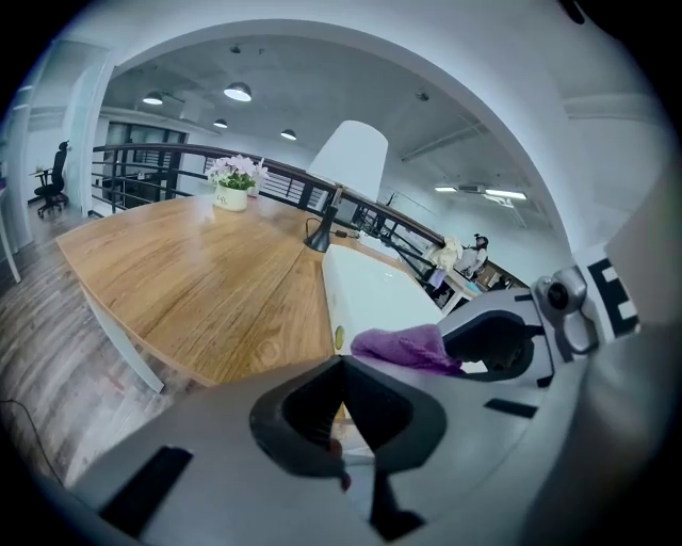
[request] Estimate the distance that separates pixel (x=386, y=186) and the flower pot at (x=231, y=197). In m, please. Return JSON.
[reply] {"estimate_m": 5.8}
[request] Find the distance between the flower pot at (x=231, y=197) and the camera. In m, please. Return JSON.
[reply] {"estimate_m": 0.5}
[request] how far away is pixel (x=450, y=261) from the camera in this shot
In m, please. Return JSON.
[reply] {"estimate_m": 1.2}
[request] what depth is pixel (x=467, y=219) at
In m, please. Return JSON.
[reply] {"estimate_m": 4.6}
